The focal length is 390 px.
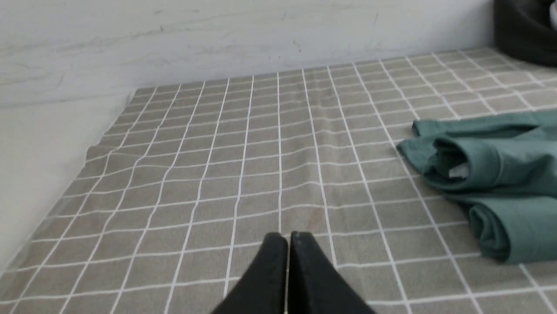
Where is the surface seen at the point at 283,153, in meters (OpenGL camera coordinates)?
(0.003, 0.010, -0.485)

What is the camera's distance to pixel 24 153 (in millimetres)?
608

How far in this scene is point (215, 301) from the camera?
12.38 inches

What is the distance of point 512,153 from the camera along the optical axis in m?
0.338

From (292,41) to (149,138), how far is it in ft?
1.070

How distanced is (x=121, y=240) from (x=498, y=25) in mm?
694

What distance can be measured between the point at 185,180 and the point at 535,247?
35.2 cm

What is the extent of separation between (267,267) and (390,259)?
256 mm

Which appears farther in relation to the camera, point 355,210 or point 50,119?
point 50,119

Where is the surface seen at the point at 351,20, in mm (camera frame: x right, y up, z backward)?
(128, 256, -716)

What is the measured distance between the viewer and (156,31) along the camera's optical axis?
0.712 meters

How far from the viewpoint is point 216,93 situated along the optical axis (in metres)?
0.686

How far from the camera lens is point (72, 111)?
0.724m

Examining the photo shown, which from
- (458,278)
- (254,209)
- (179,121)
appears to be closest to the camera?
(458,278)

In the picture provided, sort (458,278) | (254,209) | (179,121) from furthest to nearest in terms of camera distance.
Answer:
1. (179,121)
2. (254,209)
3. (458,278)

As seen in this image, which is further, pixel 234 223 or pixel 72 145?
pixel 72 145

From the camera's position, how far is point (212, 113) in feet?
2.027

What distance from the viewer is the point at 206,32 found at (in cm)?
71.8

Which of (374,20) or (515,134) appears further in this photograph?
(374,20)

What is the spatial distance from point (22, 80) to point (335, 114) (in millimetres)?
607

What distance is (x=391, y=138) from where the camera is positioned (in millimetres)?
485

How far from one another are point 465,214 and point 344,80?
1.187 feet

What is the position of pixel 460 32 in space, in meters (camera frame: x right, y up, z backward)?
(0.332, 0.239, -0.731)
